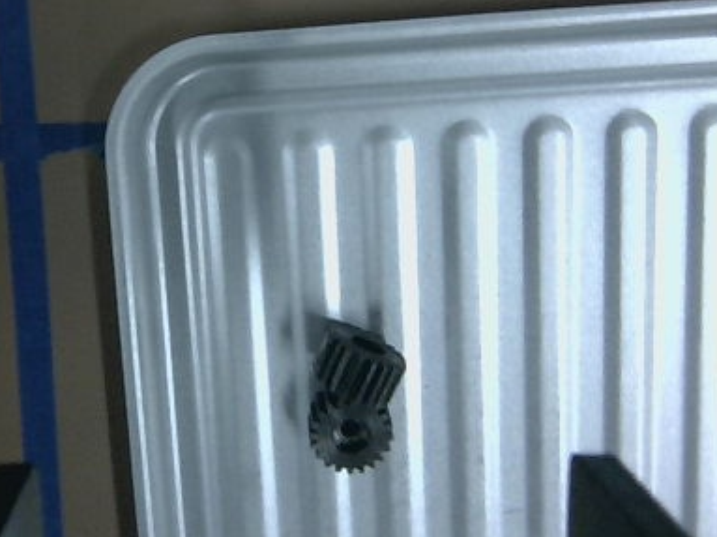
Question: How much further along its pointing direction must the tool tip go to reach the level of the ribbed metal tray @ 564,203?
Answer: 2.5 in

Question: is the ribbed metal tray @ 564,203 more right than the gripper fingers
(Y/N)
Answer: Y

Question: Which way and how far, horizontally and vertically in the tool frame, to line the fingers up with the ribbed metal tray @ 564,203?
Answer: 2.8 in to the right / 1.6 in up

